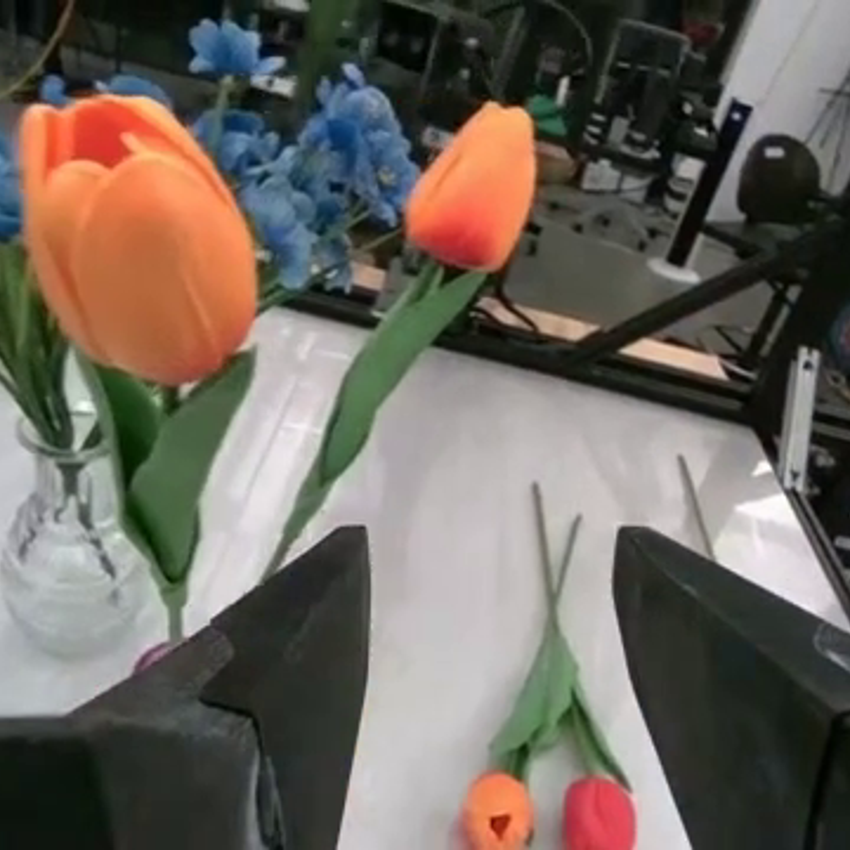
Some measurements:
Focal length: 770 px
Would turning the camera left reduce the error in centring the leaf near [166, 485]? Yes.
To centre the leaf in the photo, should the camera be panned left or right? Left.
If this image were projected onto a thin translucent screen, which side of the orange tulip near [135, 227] would the red tulip near [596, 803] seem to be on, left or right, to someone standing behind the screen? Left.
Gust hitting the orange tulip near [135, 227] on its centre-facing side: would it move right or left in the photo? Left.
After flipping this image so top swaps with bottom, is the red tulip near [596, 803] on the left or right? Right.
